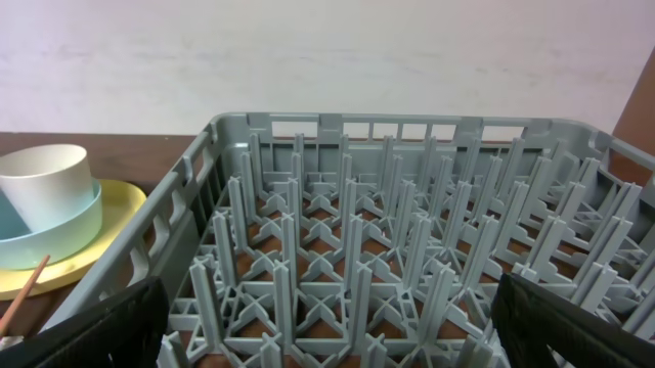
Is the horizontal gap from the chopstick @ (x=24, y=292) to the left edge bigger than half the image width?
no
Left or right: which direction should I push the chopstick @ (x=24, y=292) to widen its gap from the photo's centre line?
left
